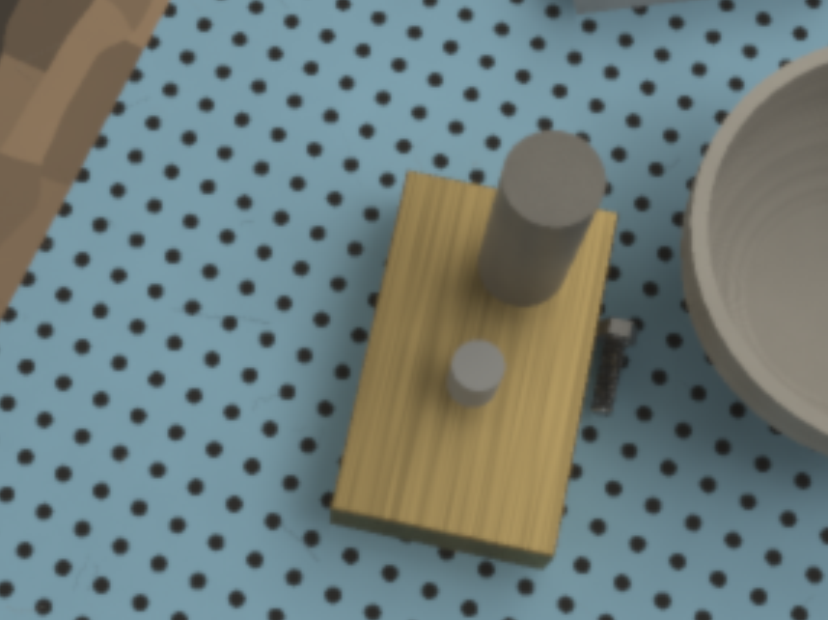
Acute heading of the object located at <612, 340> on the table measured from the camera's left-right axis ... 78 degrees
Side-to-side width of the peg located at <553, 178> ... 2 centimeters
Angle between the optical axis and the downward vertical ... 19 degrees
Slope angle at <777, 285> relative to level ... 0 degrees
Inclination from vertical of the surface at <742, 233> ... 48 degrees
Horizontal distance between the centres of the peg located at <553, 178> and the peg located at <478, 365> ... 3 centimeters
